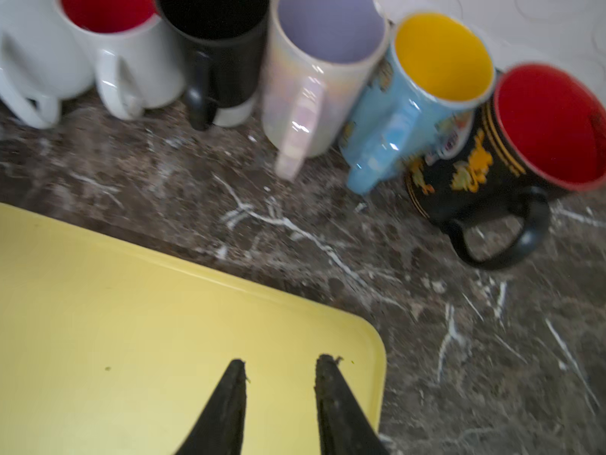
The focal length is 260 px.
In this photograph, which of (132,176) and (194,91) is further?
(132,176)

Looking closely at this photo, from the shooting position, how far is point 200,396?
0.656 ft

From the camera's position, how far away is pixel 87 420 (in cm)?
17.9

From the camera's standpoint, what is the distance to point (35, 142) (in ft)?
0.72

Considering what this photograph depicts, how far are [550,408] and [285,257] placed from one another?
0.958 feet

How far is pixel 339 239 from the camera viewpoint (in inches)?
10.46

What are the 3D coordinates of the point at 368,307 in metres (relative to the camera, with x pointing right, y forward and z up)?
(0.062, 0.254, -0.073)

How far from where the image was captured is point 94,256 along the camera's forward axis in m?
0.20

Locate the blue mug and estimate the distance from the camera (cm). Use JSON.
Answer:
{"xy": [409, 118], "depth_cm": 18.8}

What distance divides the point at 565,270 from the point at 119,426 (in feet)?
1.53

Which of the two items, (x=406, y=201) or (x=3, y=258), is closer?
(x=3, y=258)

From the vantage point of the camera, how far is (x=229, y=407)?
0.07 metres

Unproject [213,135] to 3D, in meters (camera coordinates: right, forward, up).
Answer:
(-0.096, 0.263, 0.092)

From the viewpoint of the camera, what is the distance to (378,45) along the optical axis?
0.603 ft

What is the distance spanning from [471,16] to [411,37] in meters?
0.25

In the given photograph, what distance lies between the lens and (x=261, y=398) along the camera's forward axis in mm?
210

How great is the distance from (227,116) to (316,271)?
17.1 centimetres
